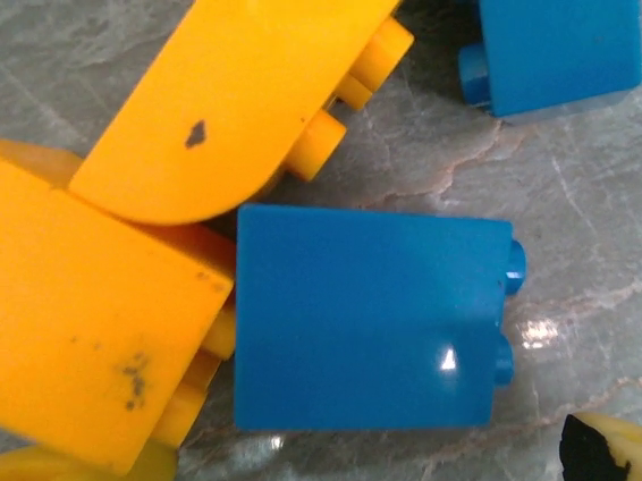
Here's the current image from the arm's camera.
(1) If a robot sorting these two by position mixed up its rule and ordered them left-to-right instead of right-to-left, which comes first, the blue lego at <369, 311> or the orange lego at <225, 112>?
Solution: the orange lego
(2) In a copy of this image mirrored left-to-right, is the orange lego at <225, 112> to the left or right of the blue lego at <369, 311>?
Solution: right
